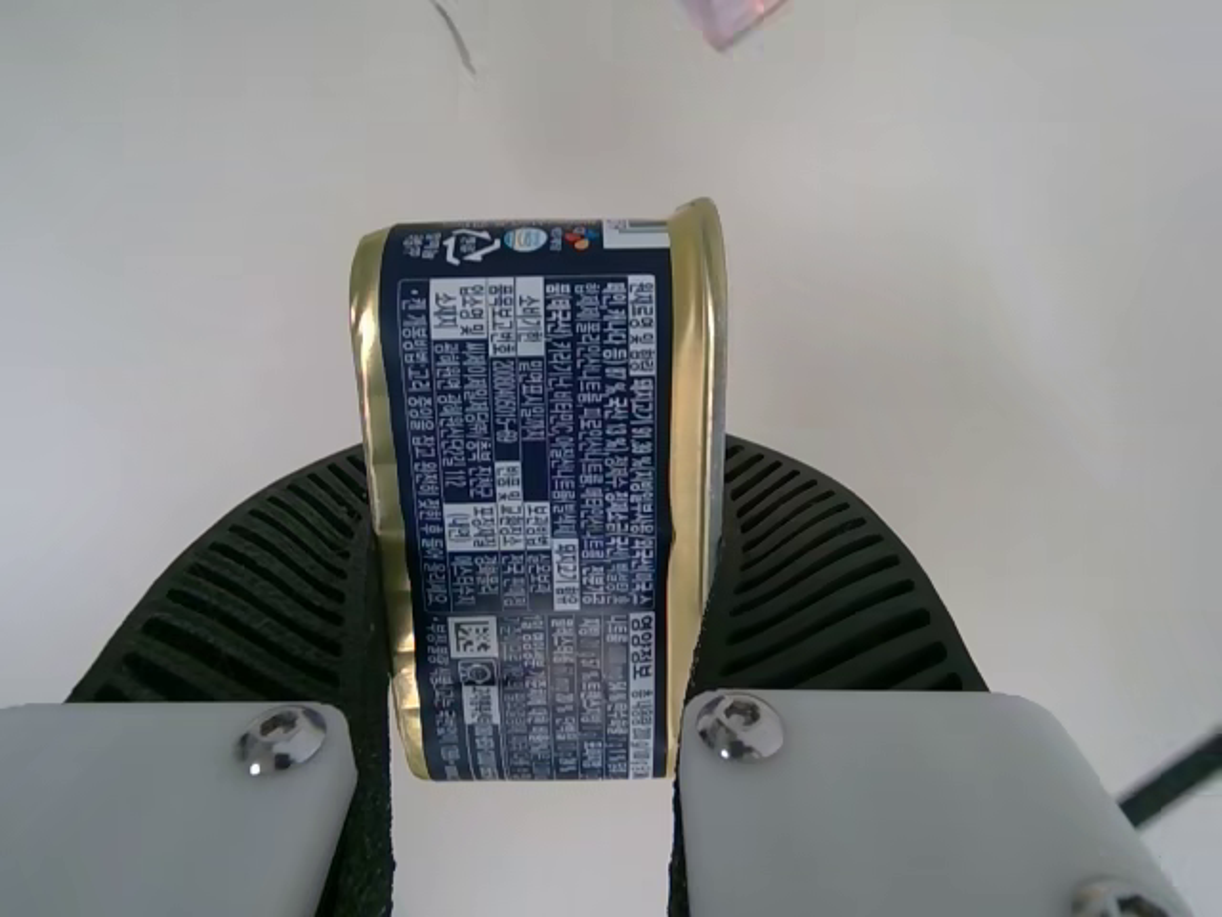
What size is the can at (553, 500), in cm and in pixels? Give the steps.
True span ≈ 7.7 cm
Edges: (531, 222), (575, 778)
Span in the image = √((575 - 531)² + (778 - 222)²) = 558 px
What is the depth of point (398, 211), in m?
0.255
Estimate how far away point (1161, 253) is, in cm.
29.0
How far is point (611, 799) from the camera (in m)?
0.299
